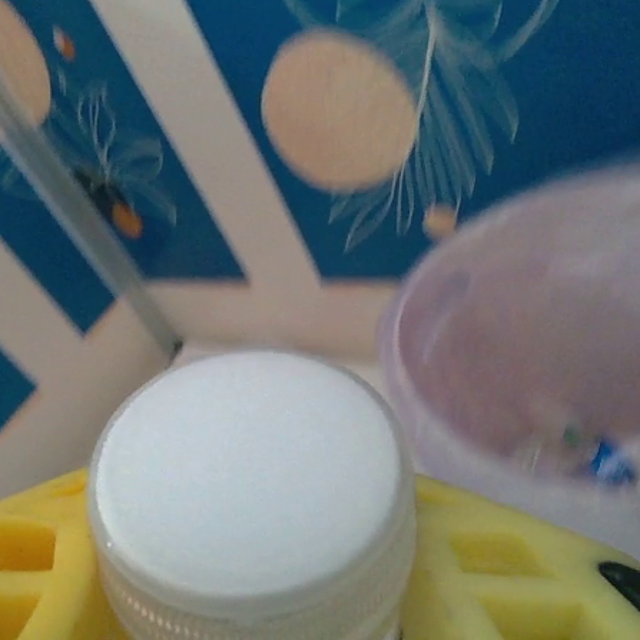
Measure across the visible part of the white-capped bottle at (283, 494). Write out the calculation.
Physical size ≈ 3.4 cm
Opposite edges: (89, 494), (413, 494)
Apparent size = 413 - 89 = 324 px
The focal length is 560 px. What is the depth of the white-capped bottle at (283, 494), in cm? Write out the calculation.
Depth = focal length · physical size / apparent size = 560 · 3.4 / 324 = 5.9 cm
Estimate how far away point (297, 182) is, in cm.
66.4
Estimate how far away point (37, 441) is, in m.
0.894
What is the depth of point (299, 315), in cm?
84.5
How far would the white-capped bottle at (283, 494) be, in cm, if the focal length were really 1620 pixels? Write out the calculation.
Depth = focal length · physical size / apparent size = 1620 · 3.4 / 324 = 17.0 cm
